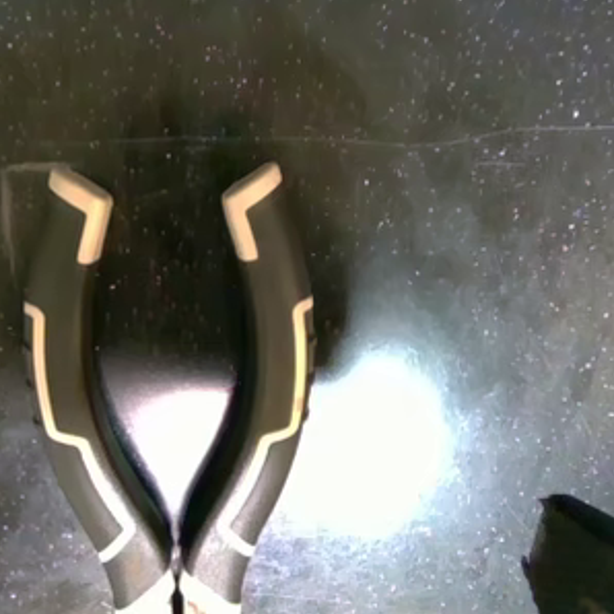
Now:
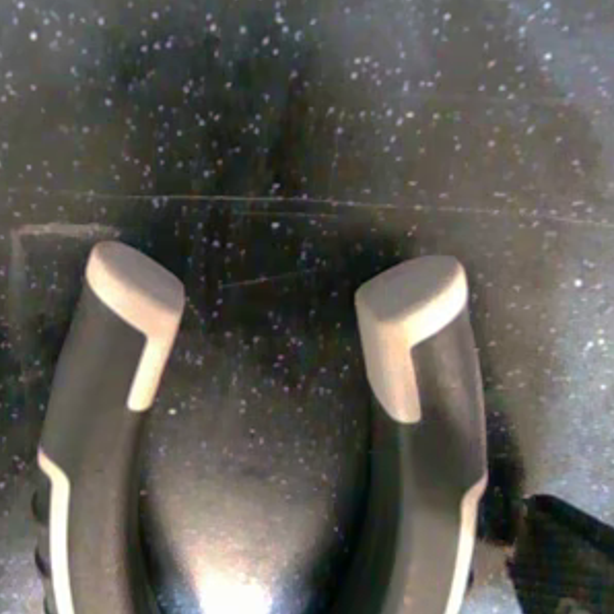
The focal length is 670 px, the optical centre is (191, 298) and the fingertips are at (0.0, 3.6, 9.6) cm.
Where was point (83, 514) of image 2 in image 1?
[55, 340]
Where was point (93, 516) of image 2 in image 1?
[63, 342]
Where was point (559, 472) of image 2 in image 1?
[375, 315]
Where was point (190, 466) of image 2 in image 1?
[128, 326]
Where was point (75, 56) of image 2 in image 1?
[35, 56]
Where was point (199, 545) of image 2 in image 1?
[138, 385]
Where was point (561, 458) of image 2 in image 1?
[375, 304]
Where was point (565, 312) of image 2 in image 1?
[361, 202]
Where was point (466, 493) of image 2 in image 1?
[295, 306]
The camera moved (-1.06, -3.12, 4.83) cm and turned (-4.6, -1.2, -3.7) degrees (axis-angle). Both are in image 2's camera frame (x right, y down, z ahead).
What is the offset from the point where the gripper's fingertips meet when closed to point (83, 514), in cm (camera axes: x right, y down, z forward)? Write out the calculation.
Match in image 1: (55, 340)
Lens distortion: small
Without the rotation = (55, 340) rotated by (4.6, 1.2, 3.7) degrees = (69, 278)
Disparity in y = 278 − 514 = -236 px
Pixels from centre = 278 − 298 = -20 px
Depth = (focal length × move down − pixels from centre × move ahead) ÷ disparity = (670 × (-3.12) − (-20) × 4.83) ÷ (-236) = (-2090.4 − (-96.6)) ÷ (-236) = -1993.8 ÷ (-236) = 8.4 cm
Right of the camera = (x − centre x) × depth ÷ focal length = (83 − 191) × 8.4 ÷ 670 = -1.4 cm
Down from the camera = (y − centre y) × depth ÷ focal length = (514 − 298) × 8.4 ÷ 670 = 2.7 cm
Offset = (right, down, depth) − fingertips = (-1.4, 2.7, 8.4) − (0.0, 3.6, 9.6) = (-1.4, -0.9, -1.2) cm
Is that point where the fingertips would close? maybe
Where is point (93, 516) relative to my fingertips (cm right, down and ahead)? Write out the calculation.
Match in image 1: (63, 342)
Lens distortion: small
Without the rotation = (63, 342) rotated by (4.6, 1.2, 3.7) degrees = (77, 280)
Disparity in y = 280 − 516 = -236 px
Pixels from centre = 280 − 298 = -18 px
Depth = (focal length × move down − pixels from centre × move ahead) ÷ disparity = (670 × (-3.12) − (-18) × 4.83) ÷ (-236) = (-2090.4 − (-86.94)) ÷ (-236) = -2003.46 ÷ (-236) = 8.5 cm
Right of the camera = (x − centre x) × depth ÷ focal length = (93 − 191) × 8.5 ÷ 670 = -1.2 cm
Down from the camera = (y − centre y) × depth ÷ focal length = (516 − 298) × 8.5 ÷ 670 = 2.8 cm
Offset = (right, down, depth) − fingertips = (-1.2, 2.8, 8.5) − (0.0, 3.6, 9.6) = (-1.2, -0.8, -1.1) cm
Is that point where the fingertips would close? maybe
